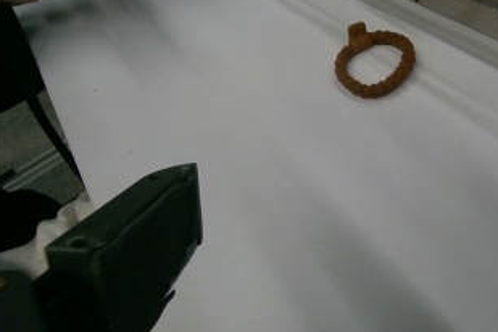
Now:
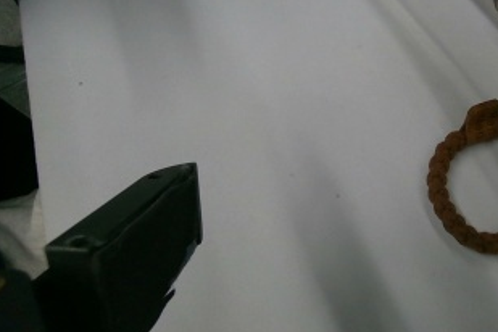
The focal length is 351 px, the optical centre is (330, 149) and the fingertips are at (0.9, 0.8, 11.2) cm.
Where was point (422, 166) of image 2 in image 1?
[332, 70]
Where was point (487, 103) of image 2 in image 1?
[357, 24]
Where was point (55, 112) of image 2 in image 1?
[78, 110]
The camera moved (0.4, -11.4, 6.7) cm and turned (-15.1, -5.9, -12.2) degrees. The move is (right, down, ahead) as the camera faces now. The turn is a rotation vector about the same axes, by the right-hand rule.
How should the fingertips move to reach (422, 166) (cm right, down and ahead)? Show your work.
Match in image 1: (332, 70)
Lens distortion: small
Without the rotation = (332, 70) rotated by (15.1, 5.9, 12.2) degrees = (399, -30)
Shift in y = -30 - 166 = -196 px
Pixels from centre = -30 - 149 = -179 px
Depth = (focal length * move down - pixels from centre * move ahead) / shift = (351 * (-11.4) - (-179) * 6.7) / (-196) = (-4001.4 - (-1199.3)) / (-196) = -2802.1 / (-196) = 14.3 cm
Right of the camera = (x - centre x) * depth / focal length = (422 - 330) * 14.3 / 351 = 3.7 cm
Down from the camera = (y - centre y) * depth / focal length = (166 - 149) * 14.3 / 351 = 0.7 cm
Offset = (right, down, depth) - fingertips = (3.7, 0.7, 14.3) - (0.9, 0.8, 11.2) = (2.8, -0.1, 3.1) cm
Between the fingers? no
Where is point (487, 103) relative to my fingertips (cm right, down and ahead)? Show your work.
Match in image 1: (357, 24)
Lens distortion: small
Without the rotation = (357, 24) rotated by (15.1, 5.9, 12.2) degrees = (441, -82)
Shift in y = -82 - 103 = -185 px
Pixels from centre = -82 - 149 = -231 px
Depth = (focal length * move down - pixels from centre * move ahead) / shift = (351 * (-11.4) - (-231) * 6.7) / (-185) = (-4001.4 - (-1547.7)) / (-185) = -2453.7 / (-185) = 13.3 cm
Right of the camera = (x - centre x) * depth / focal length = (487 - 330) * 13.3 / 351 = 5.9 cm
Down from the camera = (y - centre y) * depth / focal length = (103 - 149) * 13.3 / 351 = -1.7 cm
Offset = (right, down, depth) - fingertips = (5.9, -1.7, 13.3) - (0.9, 0.8, 11.2) = (5.0, -2.5, 2.1) cm
Between the fingers? no
